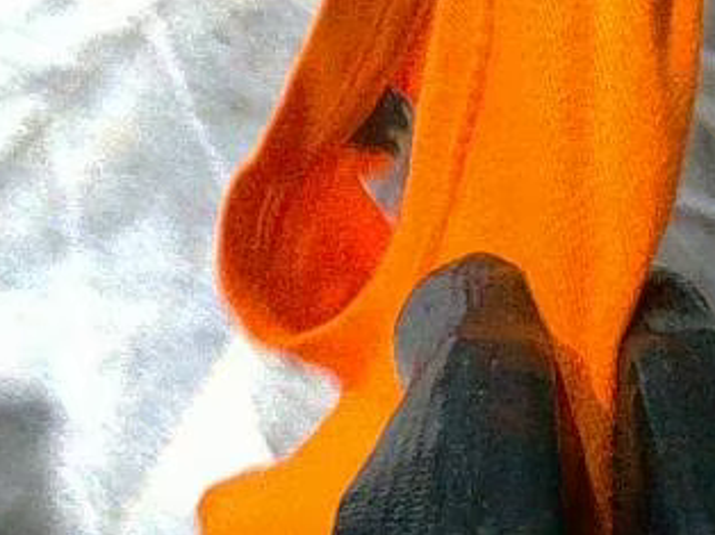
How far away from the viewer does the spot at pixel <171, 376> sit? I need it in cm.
Close to 83 cm.
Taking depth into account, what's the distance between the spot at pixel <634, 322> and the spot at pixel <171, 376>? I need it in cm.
~78 cm
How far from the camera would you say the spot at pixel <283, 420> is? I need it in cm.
It's about 81 cm away.
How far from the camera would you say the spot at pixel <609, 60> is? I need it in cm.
About 9 cm from the camera.
